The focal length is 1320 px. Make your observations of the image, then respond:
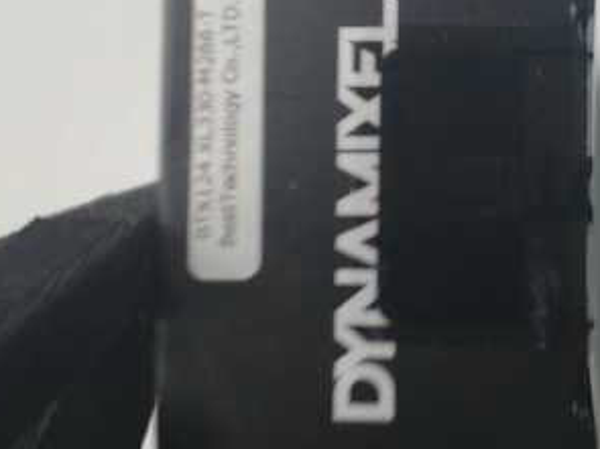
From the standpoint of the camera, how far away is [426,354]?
14.2 centimetres

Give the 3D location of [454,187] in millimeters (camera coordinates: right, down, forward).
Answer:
(17, -4, 142)

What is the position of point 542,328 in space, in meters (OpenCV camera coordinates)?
(0.026, 0.011, 0.140)

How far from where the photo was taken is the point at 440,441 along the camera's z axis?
14.1 centimetres

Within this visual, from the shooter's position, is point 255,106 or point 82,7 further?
point 82,7

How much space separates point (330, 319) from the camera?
14.4cm

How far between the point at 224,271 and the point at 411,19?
3.4 centimetres

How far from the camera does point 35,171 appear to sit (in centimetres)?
21.3

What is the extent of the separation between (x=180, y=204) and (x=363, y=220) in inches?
0.82

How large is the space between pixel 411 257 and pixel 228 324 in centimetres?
2.1

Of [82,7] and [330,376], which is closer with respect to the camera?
[330,376]

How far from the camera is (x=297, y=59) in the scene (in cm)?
14.6

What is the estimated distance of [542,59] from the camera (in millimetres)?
141

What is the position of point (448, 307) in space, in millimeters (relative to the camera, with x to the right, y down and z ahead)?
(16, 9, 142)

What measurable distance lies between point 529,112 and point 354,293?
27 mm

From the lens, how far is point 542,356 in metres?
0.140

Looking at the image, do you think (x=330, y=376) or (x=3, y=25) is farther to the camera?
(x=3, y=25)

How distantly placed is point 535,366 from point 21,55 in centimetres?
11.0

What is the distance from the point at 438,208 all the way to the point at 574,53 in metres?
0.022

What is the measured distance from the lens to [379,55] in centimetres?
14.4

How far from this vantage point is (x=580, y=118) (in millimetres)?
141
